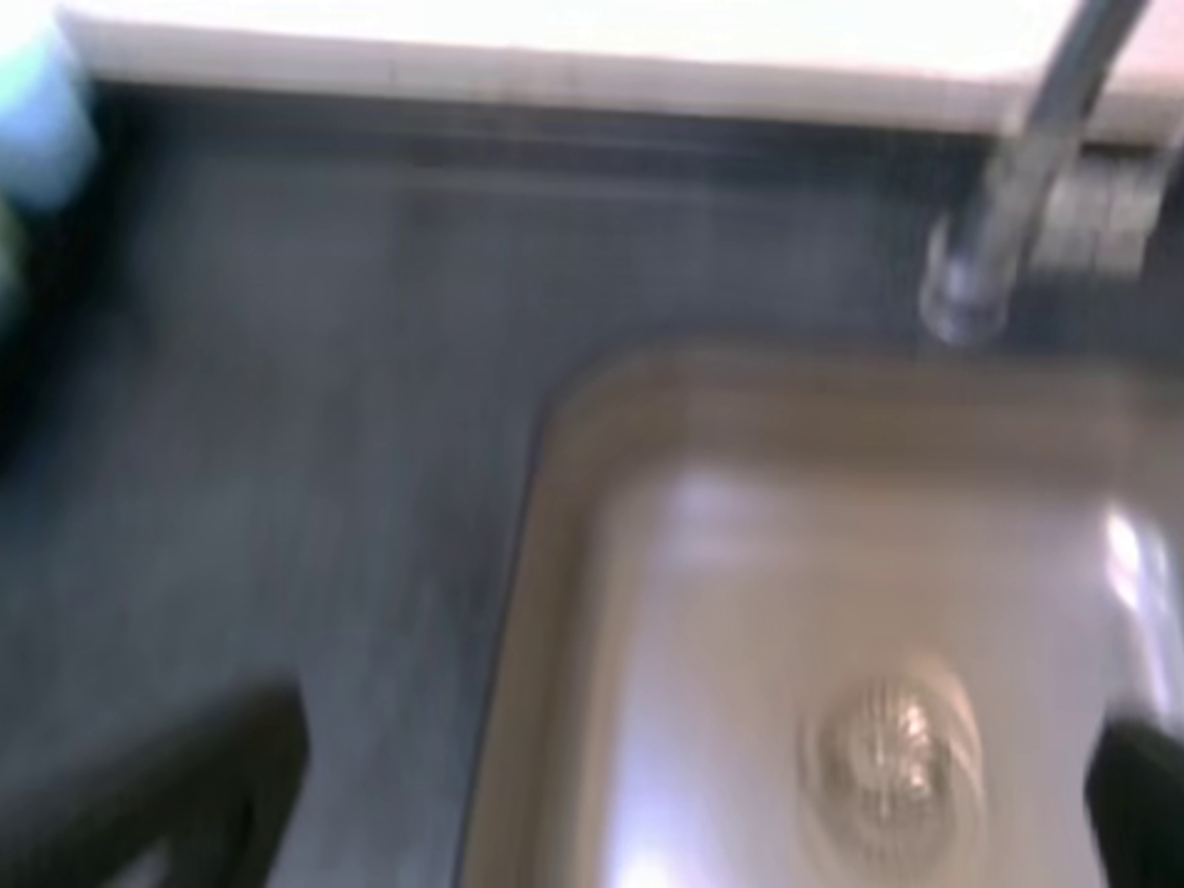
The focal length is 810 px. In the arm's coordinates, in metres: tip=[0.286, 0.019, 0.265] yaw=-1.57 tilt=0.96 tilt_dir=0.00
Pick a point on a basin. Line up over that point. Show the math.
Basin: pixel (654, 645)
Spot straight below the gripper: (693, 810)
Error right in the image: about -0.019 m
Error up in the image: about 0.068 m
Image right, in the arm's axes = (cos(yaw), sin(yaw)) = (cos(-1.57), sin(-1.57)) = (0.001, -1.000)
Image up, in the arm's axes = (-sin(yaw), cos(yaw)) = (1.000, 0.001)
Move = error right * image right + error up * image up = -0.019 * (0.001, -1.000) + 0.068 * (1.000, 0.001) = (0.068, 0.019) m
New position = tip + move = (0.286, 0.019) + (0.068, 0.019) = (0.354, 0.038) m
Length of the move = sqrt(0.068^2 + 0.019^2) = 0.071 m
Already lined up (within 0.02 m)? 0.071 >= 0.02, so no
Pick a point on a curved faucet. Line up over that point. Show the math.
Curved faucet: pixel (1034, 161)
Spot straight below the gripper: (693, 810)
Error right in the image: about 0.143 m
Error up in the image: about 0.260 m
Image right, in the arm's axes = (cos(yaw), sin(yaw)) = (cos(-1.57), sin(-1.57)) = (0.001, -1.000)
Image up, in the arm's axes = (-sin(yaw), cos(yaw)) = (1.000, 0.001)
Move = error right * image right + error up * image up = 0.143 * (0.001, -1.000) + 0.260 * (1.000, 0.001) = (0.260, -0.143) m
New position = tip + move = (0.286, 0.019) + (0.260, -0.143) = (0.546, -0.124) m
Length of the move = sqrt(0.260^2 + (-0.143)^2) = 0.297 m
Already lined up (within 0.02 m)? 0.297 >= 0.02, so no
